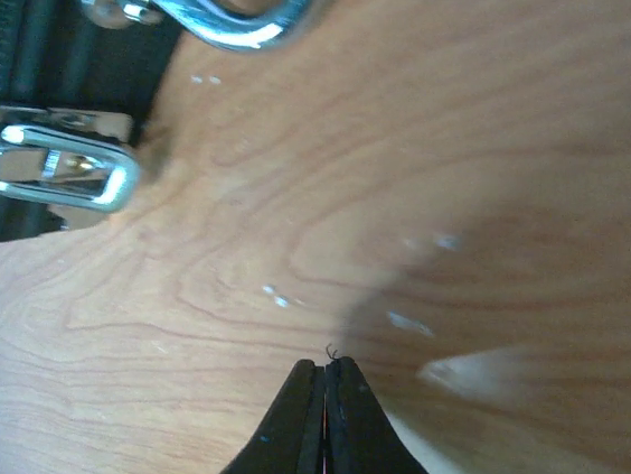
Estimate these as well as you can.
Pixel (567, 351) from pixel (589, 143), distance?
Options: 0.033 m | 0.097 m | 0.068 m | 0.048 m
0.033 m
Say the depth of pixel (612, 349).
Options: 0.322 m | 0.067 m | 0.147 m | 0.031 m
0.067 m
Estimate the distance from the camera to pixel (449, 74).
Options: 0.078 m | 0.109 m | 0.040 m | 0.056 m
0.078 m
So how far is pixel (218, 327) from pixel (195, 49)?
Options: 0.080 m | 0.130 m
0.080 m
